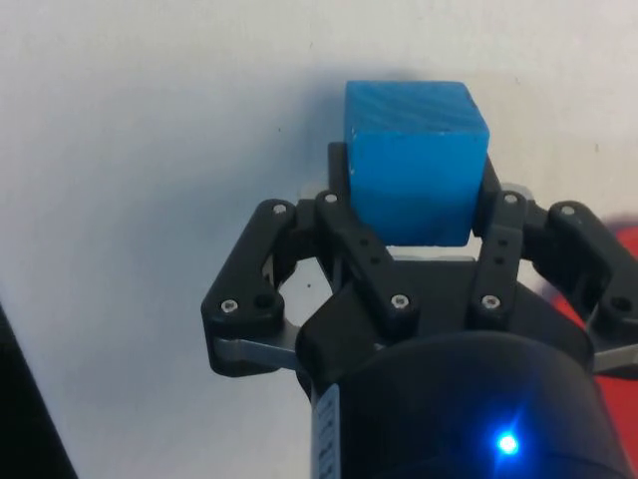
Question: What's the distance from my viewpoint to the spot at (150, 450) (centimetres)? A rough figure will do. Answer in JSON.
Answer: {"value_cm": 44}

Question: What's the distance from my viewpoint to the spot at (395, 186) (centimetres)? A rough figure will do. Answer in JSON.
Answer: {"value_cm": 19}

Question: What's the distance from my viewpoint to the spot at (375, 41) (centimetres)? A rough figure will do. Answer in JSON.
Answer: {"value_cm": 27}

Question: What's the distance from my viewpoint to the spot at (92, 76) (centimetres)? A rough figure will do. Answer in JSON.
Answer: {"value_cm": 28}

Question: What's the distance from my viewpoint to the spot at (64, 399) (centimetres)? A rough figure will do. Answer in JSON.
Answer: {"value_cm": 40}

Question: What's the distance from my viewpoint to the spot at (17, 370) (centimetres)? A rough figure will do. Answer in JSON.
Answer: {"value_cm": 39}

